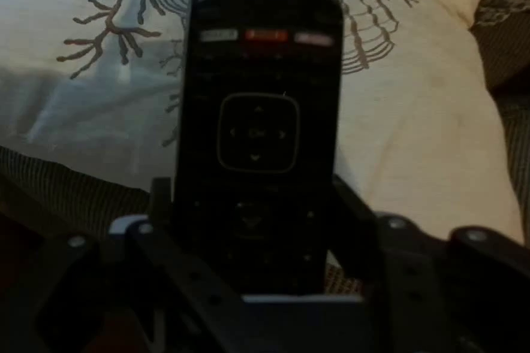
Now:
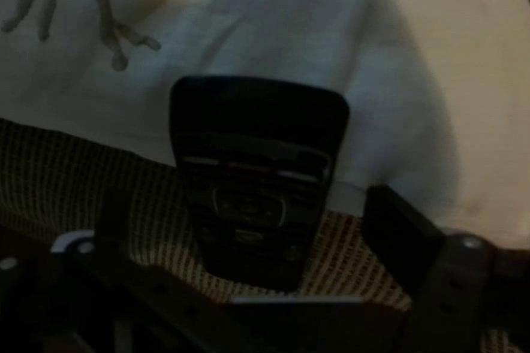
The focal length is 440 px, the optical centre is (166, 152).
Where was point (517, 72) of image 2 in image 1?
[483, 207]
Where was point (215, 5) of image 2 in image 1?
hidden
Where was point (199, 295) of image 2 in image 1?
on the gripper
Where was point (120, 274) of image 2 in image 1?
on the gripper
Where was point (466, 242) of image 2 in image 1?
on the gripper
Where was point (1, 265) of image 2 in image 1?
on the gripper
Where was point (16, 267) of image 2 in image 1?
on the gripper
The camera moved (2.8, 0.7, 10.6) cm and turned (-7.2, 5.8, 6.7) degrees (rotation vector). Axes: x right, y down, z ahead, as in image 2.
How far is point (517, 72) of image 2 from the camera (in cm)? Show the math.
Same point in image 1: (483, 207)
Lens distortion: small
With the camera's turn undone = (483, 207) rotated by (7.2, -5.8, -6.7) degrees = (420, 117)
Parallax in x = 420 - 517 = -97 px
Pixels from centre = 420 - 166 = 254 px
Depth = (focal length · move right - pixels from centre · move ahead) / parallax = (440 · 2.8 - 254 · 10.6) / (-97) = (1232 - 2692.4) / (-97) = -1460.4 / (-97) = 15.1 cm
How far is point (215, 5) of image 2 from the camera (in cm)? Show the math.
Same point in image 1: hidden, so can't triangulate
Depth by eye ≈ 15.3 cm
